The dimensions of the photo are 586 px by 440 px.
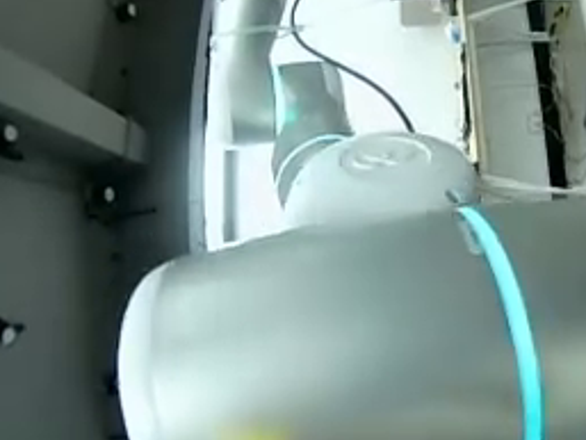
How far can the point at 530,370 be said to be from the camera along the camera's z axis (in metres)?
0.105

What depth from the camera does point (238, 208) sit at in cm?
361.2

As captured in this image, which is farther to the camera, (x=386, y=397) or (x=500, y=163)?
(x=500, y=163)

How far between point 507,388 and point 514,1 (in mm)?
3401

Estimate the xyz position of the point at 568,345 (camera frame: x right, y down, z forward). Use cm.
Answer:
(7.0, 3.2, 10.5)

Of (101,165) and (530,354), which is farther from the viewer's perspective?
(101,165)

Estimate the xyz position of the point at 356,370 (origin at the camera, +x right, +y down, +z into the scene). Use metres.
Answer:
(0.015, 0.036, 0.112)

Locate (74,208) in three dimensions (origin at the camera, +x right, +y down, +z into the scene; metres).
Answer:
(-1.585, -0.140, 3.171)

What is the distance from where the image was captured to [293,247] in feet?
0.453

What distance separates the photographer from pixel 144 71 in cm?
360.8

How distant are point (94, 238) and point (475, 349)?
3.598 m

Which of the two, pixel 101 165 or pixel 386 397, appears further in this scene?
pixel 101 165

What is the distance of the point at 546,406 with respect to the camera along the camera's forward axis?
10.4 centimetres

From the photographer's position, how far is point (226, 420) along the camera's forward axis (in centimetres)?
11.4

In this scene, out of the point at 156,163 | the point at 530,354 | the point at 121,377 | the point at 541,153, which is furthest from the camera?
the point at 156,163

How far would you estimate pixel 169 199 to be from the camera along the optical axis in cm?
345.6

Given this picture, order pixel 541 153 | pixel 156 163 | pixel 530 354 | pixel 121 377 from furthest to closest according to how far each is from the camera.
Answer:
pixel 156 163
pixel 541 153
pixel 121 377
pixel 530 354

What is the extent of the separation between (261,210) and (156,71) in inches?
55.84

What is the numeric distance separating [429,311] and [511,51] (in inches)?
146.17

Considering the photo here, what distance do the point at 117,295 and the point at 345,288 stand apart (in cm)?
369.3

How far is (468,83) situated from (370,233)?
2.794m

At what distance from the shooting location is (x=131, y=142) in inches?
126.83

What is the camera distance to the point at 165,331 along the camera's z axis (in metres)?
0.127
